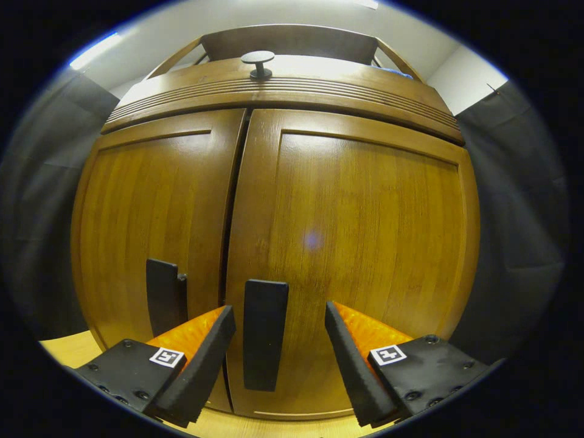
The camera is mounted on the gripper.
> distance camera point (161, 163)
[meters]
0.168 meters.
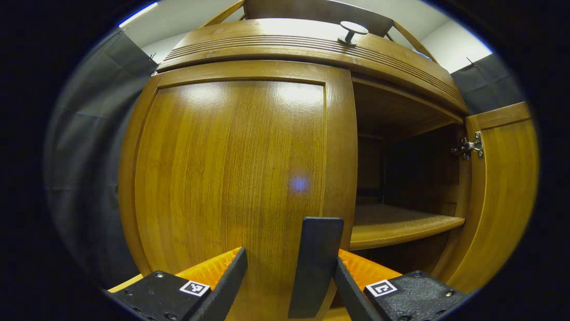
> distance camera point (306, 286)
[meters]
0.105 meters.
